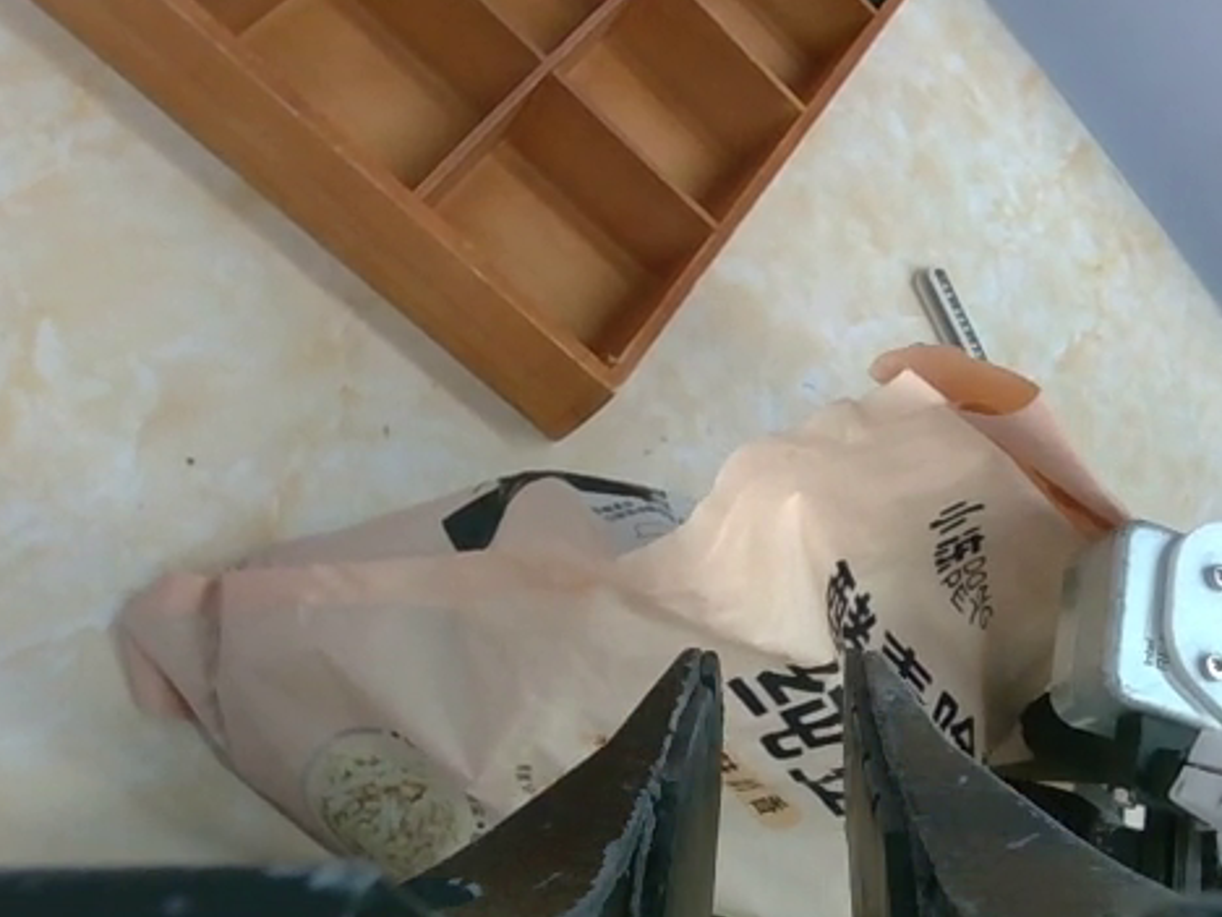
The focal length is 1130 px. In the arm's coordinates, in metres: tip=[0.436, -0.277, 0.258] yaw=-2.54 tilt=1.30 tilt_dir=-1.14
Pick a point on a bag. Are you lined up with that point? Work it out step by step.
Bag: at (406, 664)
Where the gripper would land if lowered vertically: (379, 852)
Error right in the picture ≈ -0.021 m (measured in the arm's xy plane; from this camera angle, the point appears right of the landing spot)
Error up in the picture ≈ 0.031 m
Picture right, in the arm's axes = (cos(yaw), sin(yaw)) = (cos(-2.54), sin(-2.54)) = (-0.824, -0.566)
Picture up, in the arm's axes = (-sin(yaw), cos(yaw)) = (0.566, -0.824)
Move = error right × picture right + error up × picture up = -0.021 × (-0.824, -0.566) + 0.031 × (0.566, -0.824) = (0.035, -0.014) m
Target = tip + move = (0.436, -0.277) + (0.035, -0.014) = (0.471, -0.291) m
Length of the move = √(0.035² + (-0.014)²) = 0.038 m
Lined up (within 0.02 m)? 0.038 ≥ 0.02, so no
